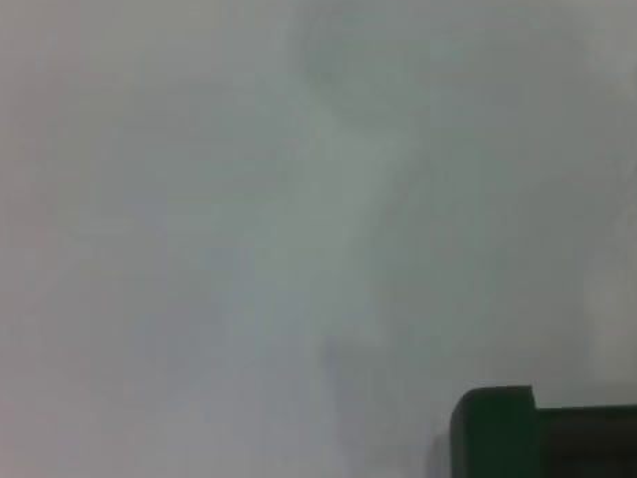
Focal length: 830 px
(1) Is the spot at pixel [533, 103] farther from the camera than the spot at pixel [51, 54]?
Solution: Nope.
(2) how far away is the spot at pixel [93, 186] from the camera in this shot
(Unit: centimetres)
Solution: 34.8
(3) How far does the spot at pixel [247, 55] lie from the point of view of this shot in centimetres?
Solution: 34.0
